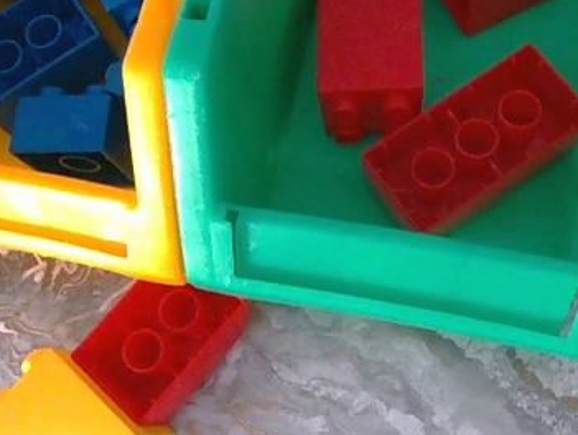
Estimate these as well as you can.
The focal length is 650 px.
Operator: Could you check which is nearer to the camera, the red lego at pixel x=158, y=343 or the green container at pixel x=463, y=282?
Robot: the green container
Operator: Work out which of pixel x=56, y=58 and pixel x=68, y=388 is closer to the camera.
Robot: pixel x=68, y=388
Operator: distance camera the yellow lego at pixel x=56, y=424
Report lengths in centimeters. No need to be exact. Don't use digits.
Robot: eighteen centimetres
Operator: Checking: how far is pixel x=259, y=244 from my camera right now? Report lengths in centimeters. No need to be exact. Don't use digits.
Robot: seventeen centimetres
